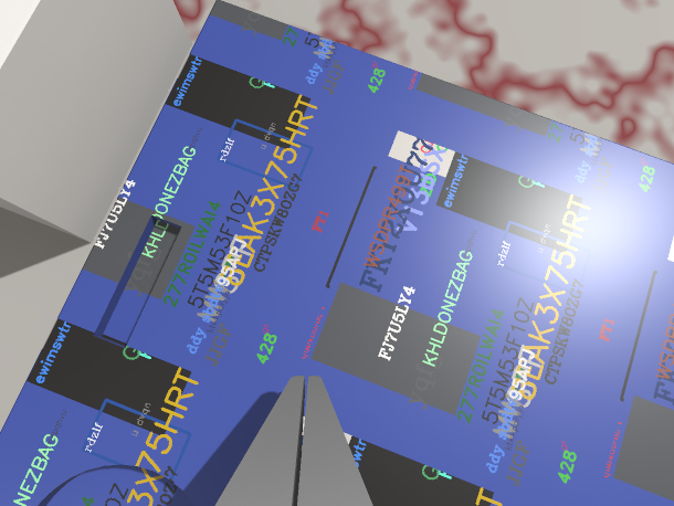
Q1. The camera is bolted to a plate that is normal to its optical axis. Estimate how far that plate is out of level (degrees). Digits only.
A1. 11

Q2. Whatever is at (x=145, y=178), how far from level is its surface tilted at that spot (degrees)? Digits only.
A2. 0

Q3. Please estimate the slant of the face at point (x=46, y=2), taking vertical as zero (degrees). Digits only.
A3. 1

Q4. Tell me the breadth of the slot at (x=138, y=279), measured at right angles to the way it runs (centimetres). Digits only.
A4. 1

